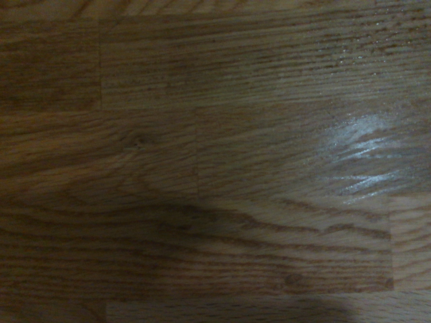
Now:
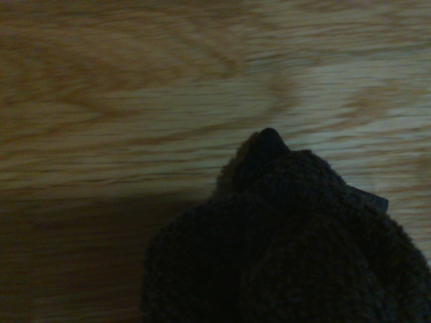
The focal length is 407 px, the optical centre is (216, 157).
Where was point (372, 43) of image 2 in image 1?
out of view
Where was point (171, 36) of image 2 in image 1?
out of view
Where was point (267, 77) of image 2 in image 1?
out of view
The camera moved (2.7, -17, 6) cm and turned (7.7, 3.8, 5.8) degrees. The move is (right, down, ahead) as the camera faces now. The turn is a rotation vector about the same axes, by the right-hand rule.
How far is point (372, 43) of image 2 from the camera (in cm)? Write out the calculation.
Match in image 1: out of view, so can't triangulate
Depth by eye ≈ 18.5 cm
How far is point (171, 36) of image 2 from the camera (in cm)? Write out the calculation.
Match in image 1: out of view, so can't triangulate
Depth by eye ≈ 17.8 cm
